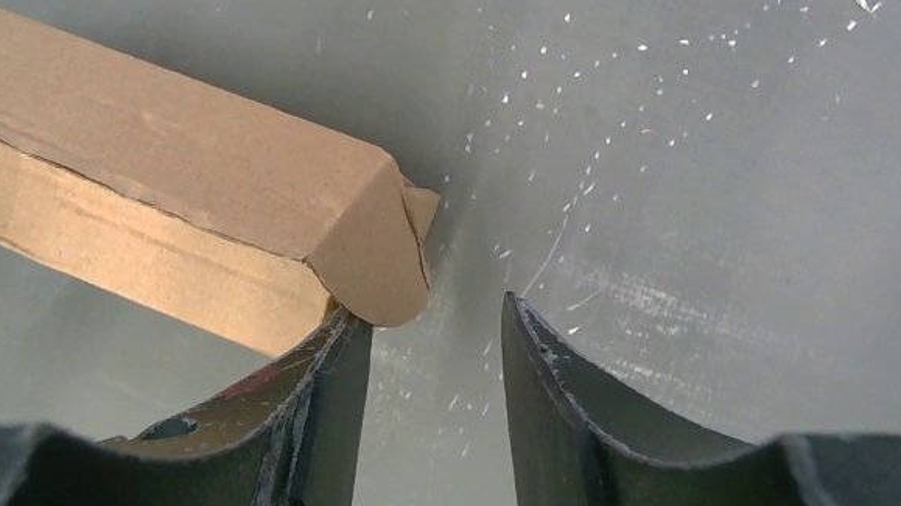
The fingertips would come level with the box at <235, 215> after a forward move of 11 mm.
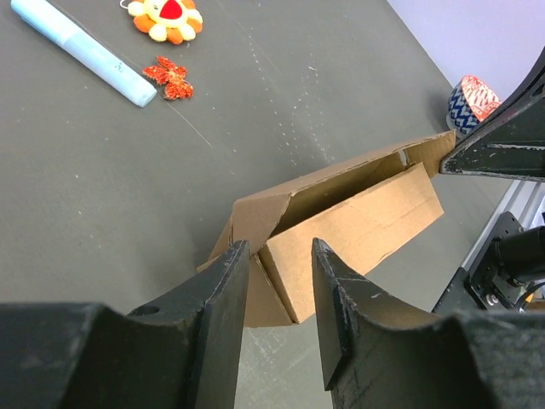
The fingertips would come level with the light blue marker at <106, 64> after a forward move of 175 mm.
